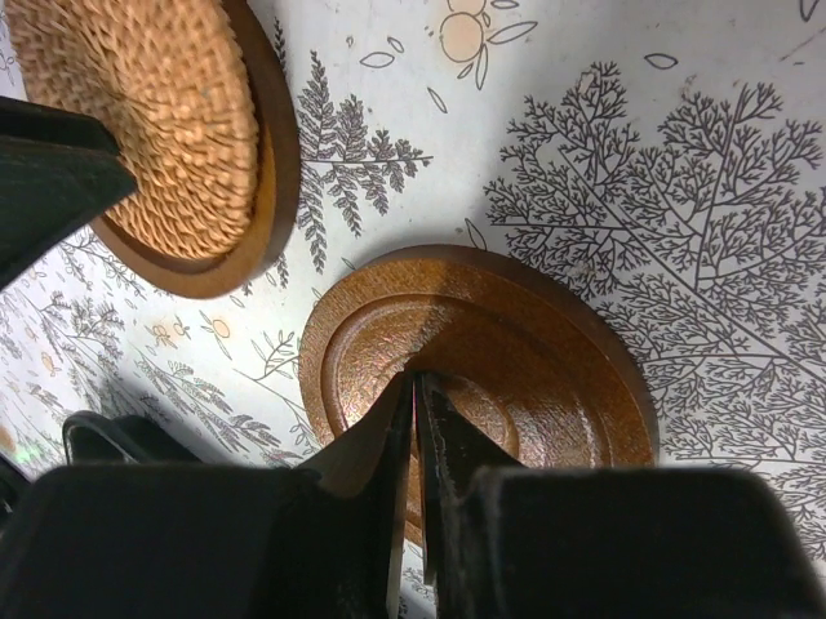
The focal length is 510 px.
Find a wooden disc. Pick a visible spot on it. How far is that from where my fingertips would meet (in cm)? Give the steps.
Where the fingertips would meet: pixel (415, 378), depth ≈ 14.9 cm
Wooden disc: pixel (532, 366), depth ≈ 12.3 cm
Forward = object depth - fingertip depth = 12.3 - 14.9 = -2.6 cm
Right of the fingertips ≈ 2.9 cm
Down from the fingertips ≈ -0.6 cm
Distance = √(forward² + right² + down²) = √((-2.6)² + 2.9² + (-0.6)²) = 3.9 cm
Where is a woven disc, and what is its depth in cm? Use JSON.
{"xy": [152, 67], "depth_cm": 13.0}
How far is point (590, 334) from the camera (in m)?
0.113
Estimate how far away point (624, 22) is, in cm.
9.3
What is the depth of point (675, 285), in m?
0.109
